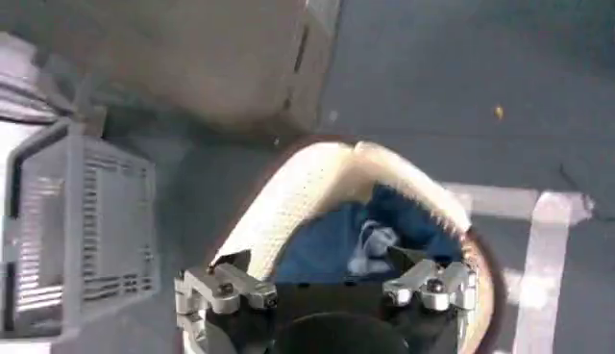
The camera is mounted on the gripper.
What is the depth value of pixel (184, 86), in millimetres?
390
